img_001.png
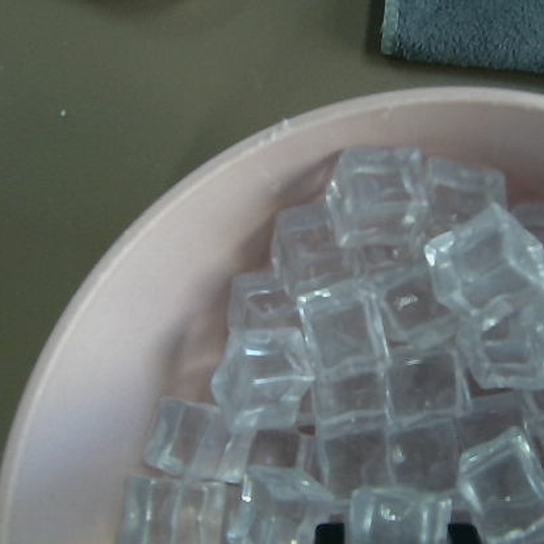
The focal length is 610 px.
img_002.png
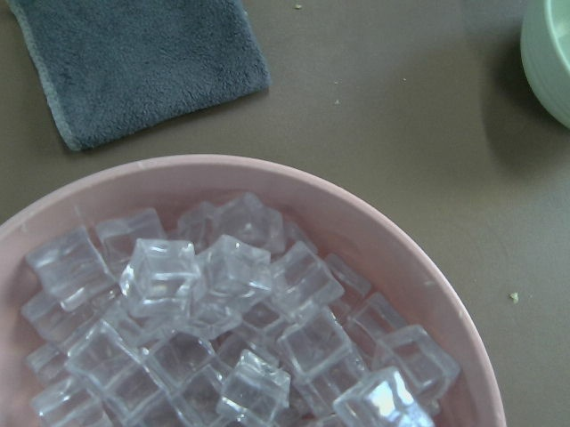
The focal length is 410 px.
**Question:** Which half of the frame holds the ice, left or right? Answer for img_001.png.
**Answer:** right

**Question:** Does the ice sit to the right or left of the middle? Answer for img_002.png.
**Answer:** left

